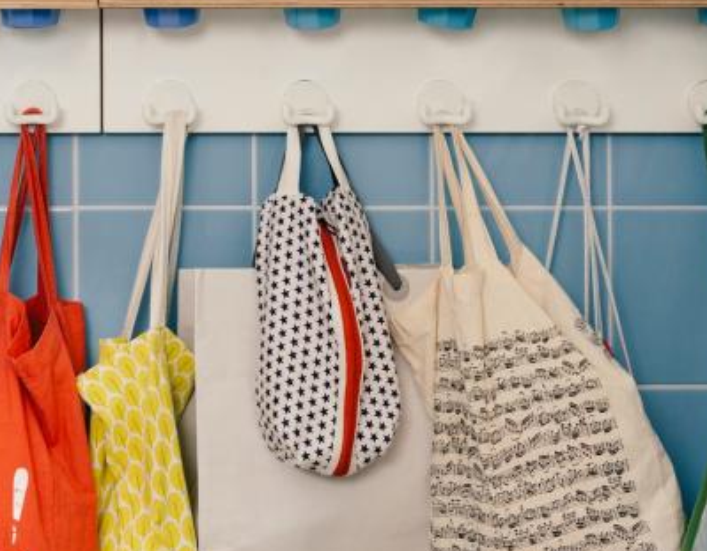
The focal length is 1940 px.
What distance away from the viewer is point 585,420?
5.81 ft

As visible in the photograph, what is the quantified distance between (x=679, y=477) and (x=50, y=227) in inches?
26.2

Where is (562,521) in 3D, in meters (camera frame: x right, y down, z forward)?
(0.19, 0.22, 1.76)

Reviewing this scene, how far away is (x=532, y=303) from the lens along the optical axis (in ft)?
5.88

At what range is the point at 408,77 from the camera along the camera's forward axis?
1.88 meters

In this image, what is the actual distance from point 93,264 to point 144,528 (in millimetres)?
272

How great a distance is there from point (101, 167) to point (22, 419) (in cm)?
27

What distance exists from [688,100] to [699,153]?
0.06m

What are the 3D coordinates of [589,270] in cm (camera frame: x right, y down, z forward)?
(23, -1, 192)

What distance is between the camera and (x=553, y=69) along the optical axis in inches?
74.5

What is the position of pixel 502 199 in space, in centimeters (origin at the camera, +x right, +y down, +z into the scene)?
(14, -7, 190)

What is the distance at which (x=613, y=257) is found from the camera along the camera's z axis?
6.31 feet

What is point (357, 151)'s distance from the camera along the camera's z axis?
1.89m

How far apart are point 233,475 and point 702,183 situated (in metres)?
0.54

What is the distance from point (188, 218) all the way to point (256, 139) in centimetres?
10

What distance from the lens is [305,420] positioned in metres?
1.76

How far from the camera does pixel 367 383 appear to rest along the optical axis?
1785 mm

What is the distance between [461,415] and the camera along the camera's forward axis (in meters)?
1.79
